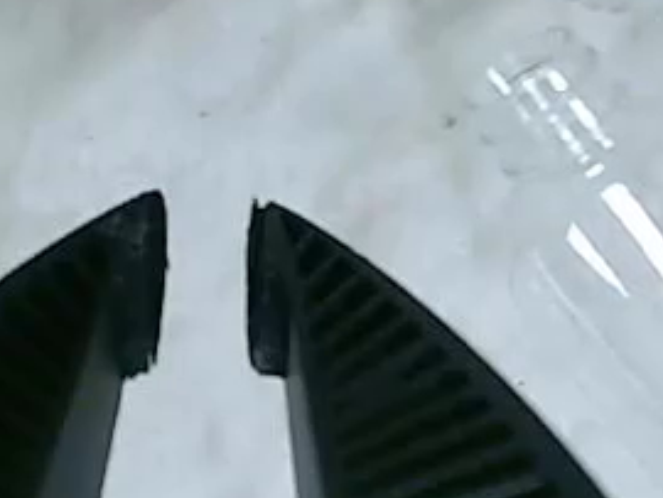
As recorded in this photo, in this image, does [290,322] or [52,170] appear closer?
[290,322]

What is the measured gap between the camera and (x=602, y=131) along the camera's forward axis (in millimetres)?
188

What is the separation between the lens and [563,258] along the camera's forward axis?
0.191 meters

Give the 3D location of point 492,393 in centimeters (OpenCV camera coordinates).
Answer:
(1.5, 1.3, 10.7)

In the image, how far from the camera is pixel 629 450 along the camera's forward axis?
0.202 metres

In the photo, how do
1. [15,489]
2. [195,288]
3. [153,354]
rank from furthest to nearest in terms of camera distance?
[195,288] → [153,354] → [15,489]

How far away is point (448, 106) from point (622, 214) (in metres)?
0.035

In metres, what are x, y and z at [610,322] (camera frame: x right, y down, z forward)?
(0.046, 0.012, 0.195)

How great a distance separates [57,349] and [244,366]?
0.245 ft

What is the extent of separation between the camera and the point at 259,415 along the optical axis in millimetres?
185

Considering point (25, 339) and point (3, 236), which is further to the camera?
point (3, 236)

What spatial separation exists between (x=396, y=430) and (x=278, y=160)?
8.1cm

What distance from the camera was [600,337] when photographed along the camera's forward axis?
196 millimetres

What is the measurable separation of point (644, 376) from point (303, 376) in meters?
0.105

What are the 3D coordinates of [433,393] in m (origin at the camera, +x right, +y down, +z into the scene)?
(0.009, 0.013, 0.107)

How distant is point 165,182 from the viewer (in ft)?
0.565

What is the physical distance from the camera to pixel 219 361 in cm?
18.1

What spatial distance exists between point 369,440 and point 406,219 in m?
0.086

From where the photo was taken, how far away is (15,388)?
0.103m

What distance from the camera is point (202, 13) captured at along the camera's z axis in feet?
0.550

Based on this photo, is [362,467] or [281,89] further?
[281,89]

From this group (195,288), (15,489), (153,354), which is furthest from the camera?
(195,288)
